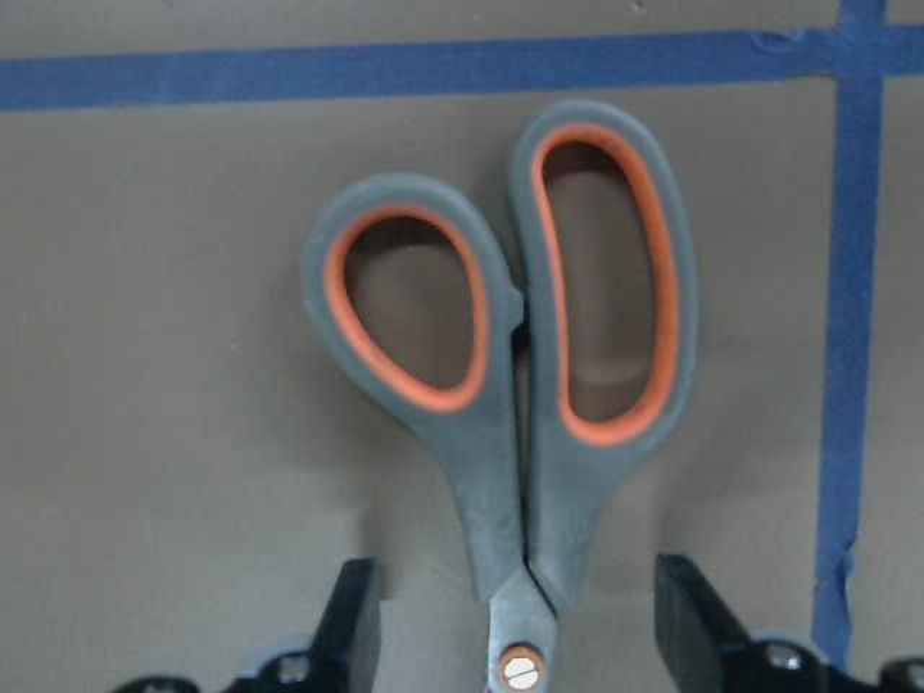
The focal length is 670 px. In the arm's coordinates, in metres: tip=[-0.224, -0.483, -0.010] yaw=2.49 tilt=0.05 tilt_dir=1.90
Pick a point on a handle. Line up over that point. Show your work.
Handle: pixel (579, 455)
Where the gripper would land: (514, 590)
Error right in the picture ≈ 0.012 m
Error up in the picture ≈ 0.037 m
Picture right, in the arm's axes = (cos(yaw), sin(yaw)) = (cos(2.49), sin(2.49)) = (-0.795, 0.606)
Picture up, in the arm's axes = (-sin(yaw), cos(yaw)) = (-0.606, -0.795)
Move = error right × picture right + error up × picture up = 0.012 × (-0.795, 0.606) + 0.037 × (-0.606, -0.795) = (-0.032, -0.022) m
New position = tip + move = (-0.224, -0.483) + (-0.032, -0.022) = (-0.256, -0.505) m
Distance to move = √((-0.032)² + (-0.022)²) = 0.039 m
Lined up before the move (within 0.02 m)? 0.039 ≥ 0.02, so no
